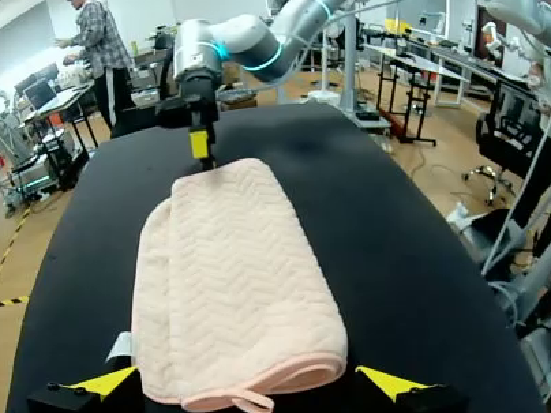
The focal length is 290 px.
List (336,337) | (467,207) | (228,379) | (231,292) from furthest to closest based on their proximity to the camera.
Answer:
1. (467,207)
2. (231,292)
3. (336,337)
4. (228,379)

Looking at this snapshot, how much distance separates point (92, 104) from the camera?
3.295 meters

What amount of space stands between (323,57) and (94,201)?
9.403ft

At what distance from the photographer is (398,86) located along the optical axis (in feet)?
11.204

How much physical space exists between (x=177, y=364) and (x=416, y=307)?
273 millimetres

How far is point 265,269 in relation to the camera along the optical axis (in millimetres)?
298

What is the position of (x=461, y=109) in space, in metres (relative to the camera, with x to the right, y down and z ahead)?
(2.515, -1.429, 3.181)

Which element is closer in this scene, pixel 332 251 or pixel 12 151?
pixel 332 251

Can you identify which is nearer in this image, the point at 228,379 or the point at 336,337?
the point at 228,379

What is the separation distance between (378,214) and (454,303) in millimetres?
178

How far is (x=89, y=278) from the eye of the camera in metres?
0.340

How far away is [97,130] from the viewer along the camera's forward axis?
273.7 centimetres

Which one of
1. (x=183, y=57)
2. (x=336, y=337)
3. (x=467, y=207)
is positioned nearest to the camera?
(x=336, y=337)

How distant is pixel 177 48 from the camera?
511 mm

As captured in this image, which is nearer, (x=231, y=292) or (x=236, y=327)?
(x=236, y=327)

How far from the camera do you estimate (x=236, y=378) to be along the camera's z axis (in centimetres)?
20.3

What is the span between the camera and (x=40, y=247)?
137.8 cm

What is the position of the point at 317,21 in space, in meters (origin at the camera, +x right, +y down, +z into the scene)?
(0.100, -0.410, 0.534)

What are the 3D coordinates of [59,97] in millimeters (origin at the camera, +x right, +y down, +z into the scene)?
(-1655, -987, 1728)

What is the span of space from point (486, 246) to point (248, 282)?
43.52 inches

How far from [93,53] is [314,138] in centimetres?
199.5

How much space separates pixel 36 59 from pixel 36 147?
2.514 m

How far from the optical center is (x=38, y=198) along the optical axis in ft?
5.859
